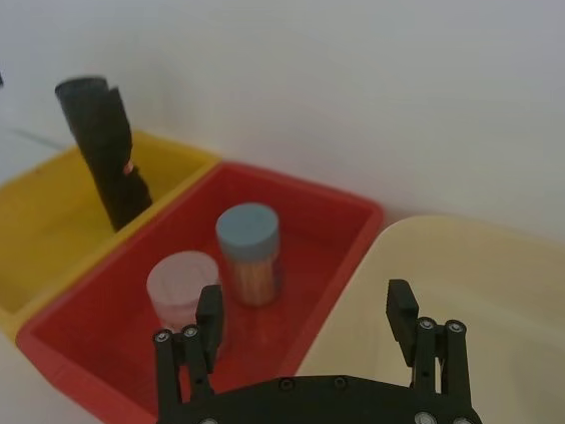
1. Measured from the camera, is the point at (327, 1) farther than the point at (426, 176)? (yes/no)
No.
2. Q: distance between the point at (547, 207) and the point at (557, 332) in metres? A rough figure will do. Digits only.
0.10
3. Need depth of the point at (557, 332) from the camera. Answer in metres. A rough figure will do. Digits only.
0.31
